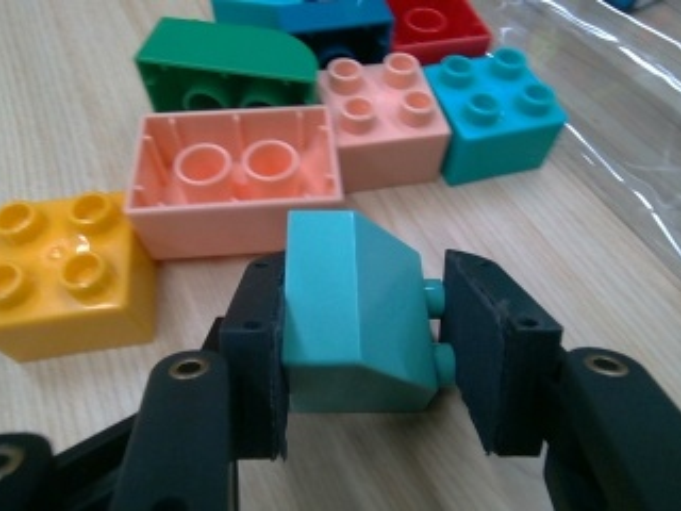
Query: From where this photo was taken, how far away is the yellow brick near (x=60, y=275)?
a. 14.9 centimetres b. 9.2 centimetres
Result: b
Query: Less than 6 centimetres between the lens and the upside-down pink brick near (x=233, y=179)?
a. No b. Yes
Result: a
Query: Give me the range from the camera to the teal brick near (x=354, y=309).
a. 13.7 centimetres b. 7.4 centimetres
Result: b
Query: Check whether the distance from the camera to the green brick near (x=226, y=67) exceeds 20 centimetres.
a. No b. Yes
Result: a
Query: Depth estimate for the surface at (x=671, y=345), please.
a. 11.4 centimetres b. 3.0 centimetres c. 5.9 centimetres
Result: a
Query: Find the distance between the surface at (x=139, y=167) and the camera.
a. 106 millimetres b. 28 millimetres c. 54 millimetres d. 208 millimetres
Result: a
